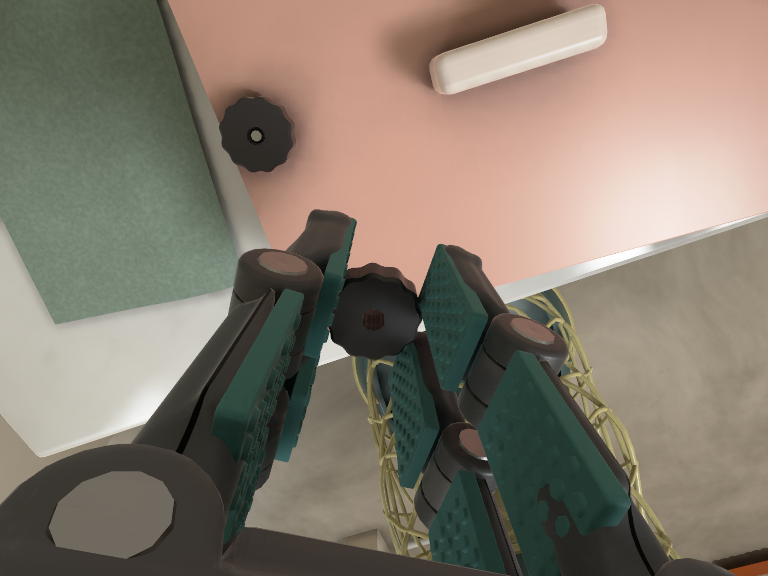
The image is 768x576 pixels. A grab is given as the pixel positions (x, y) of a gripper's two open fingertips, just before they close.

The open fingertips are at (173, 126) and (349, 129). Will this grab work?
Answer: Yes

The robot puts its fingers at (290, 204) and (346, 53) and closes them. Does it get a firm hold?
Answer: No

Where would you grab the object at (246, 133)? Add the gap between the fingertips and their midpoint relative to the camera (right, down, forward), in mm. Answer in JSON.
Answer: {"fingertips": [[231, 68], [289, 190]], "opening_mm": 51, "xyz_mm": [-50, -64, 191]}

